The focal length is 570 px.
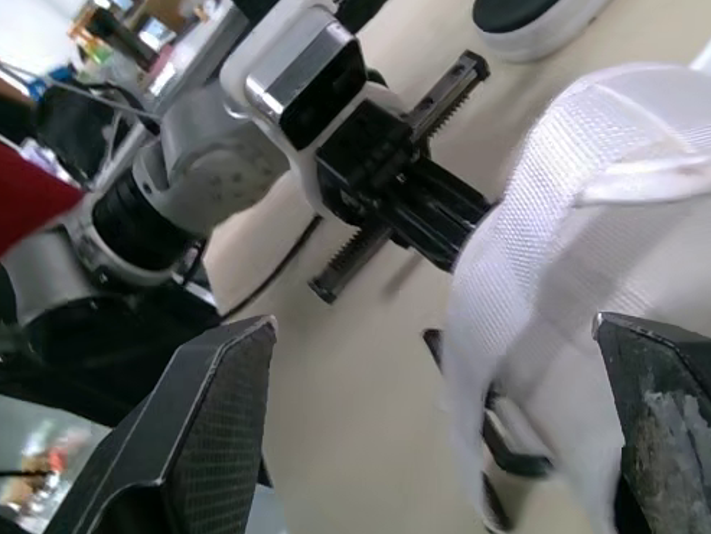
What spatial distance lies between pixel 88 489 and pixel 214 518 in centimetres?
1.7

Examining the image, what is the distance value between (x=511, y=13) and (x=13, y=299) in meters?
0.318

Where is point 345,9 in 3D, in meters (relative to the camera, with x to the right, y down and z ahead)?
(-0.004, -0.092, 0.207)

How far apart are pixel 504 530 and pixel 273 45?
0.600 ft

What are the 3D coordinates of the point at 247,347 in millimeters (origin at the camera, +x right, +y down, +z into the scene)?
(-17, 13, 89)

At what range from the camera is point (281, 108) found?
197 millimetres

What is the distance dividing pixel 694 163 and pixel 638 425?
0.040 meters

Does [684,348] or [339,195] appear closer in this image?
[684,348]

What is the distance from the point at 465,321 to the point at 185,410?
0.080 meters

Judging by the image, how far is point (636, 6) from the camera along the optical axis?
0.930 feet

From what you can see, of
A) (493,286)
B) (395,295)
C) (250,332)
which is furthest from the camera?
(395,295)

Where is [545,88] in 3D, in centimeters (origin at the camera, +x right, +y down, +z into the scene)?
(10.2, -9.5, 30.1)

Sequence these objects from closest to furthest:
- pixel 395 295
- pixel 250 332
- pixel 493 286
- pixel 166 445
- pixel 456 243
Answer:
pixel 166 445
pixel 250 332
pixel 493 286
pixel 456 243
pixel 395 295

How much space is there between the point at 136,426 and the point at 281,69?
15.5 cm

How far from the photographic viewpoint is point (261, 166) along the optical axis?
0.994 ft

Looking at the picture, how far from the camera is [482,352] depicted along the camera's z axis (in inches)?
5.19

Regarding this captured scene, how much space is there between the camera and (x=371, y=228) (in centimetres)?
25.6

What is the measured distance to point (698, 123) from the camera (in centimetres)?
8.5

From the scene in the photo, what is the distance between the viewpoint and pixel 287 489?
281mm

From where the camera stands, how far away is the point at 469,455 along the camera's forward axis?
6.20 inches

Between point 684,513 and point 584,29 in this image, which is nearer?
point 684,513

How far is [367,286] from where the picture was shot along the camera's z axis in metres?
0.318

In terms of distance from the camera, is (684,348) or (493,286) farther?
(493,286)
